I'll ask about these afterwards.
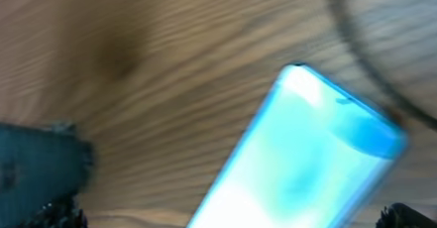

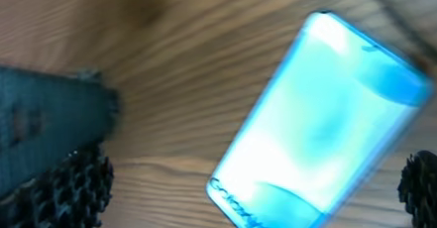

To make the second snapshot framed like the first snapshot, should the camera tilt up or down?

Up

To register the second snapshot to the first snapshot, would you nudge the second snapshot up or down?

Down

